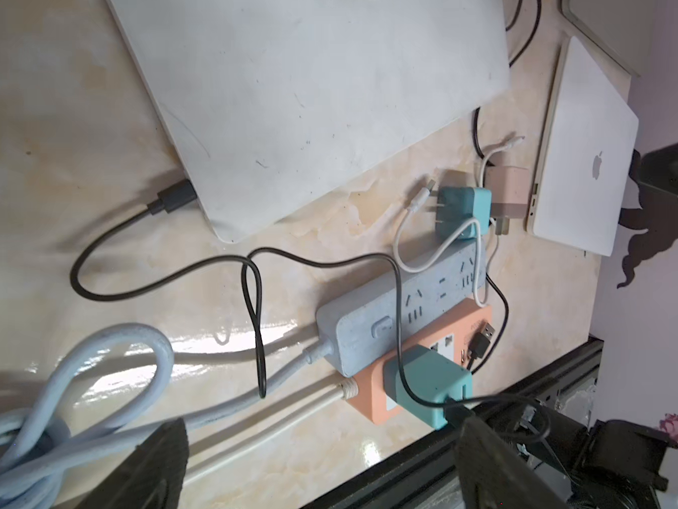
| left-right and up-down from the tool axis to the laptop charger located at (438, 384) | right by 7.9 cm, down by 8.1 cm |
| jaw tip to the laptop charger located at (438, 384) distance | 14.8 cm |
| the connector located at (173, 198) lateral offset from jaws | left by 6.9 cm |
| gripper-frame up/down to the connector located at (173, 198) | up by 3.7 cm |
